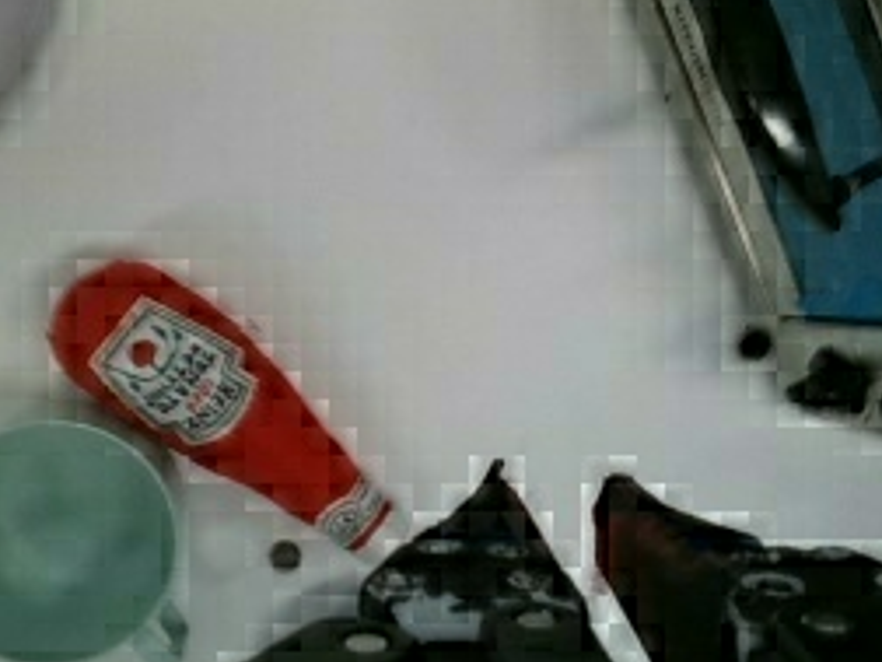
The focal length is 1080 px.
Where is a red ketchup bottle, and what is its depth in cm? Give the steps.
Position in the image: (204, 397)
Endpoints: (68, 287), (384, 525)
Size in the image = sqrt((384 - 68)**2 + (525 - 287)**2) = 396 px
True size ~ 16.6 cm
Distance = focal length * true size / size in the image = 1080 * 16.6 / 396 = 45.3 cm
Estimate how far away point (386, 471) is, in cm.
46.6
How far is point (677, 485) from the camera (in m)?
0.464
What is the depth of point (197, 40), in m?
0.467
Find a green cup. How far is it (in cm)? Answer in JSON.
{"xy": [47, 537], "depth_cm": 46.2}
